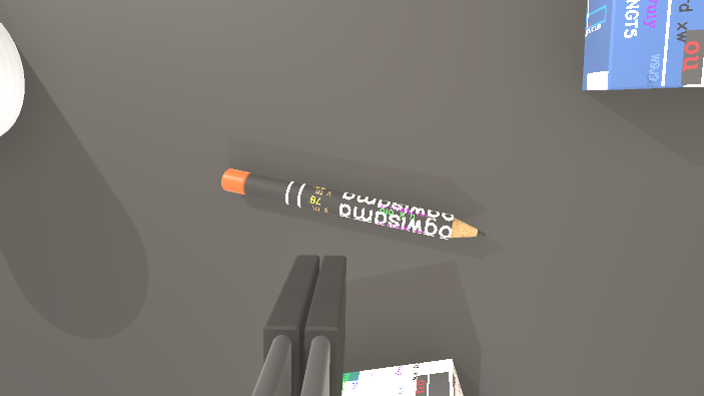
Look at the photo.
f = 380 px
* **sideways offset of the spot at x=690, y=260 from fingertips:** right 6 in
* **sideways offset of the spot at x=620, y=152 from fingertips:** right 5 in
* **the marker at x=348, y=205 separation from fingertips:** 3 in
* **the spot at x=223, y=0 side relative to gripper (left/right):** left
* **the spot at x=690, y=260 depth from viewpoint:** 7 in
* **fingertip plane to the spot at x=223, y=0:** 4 in
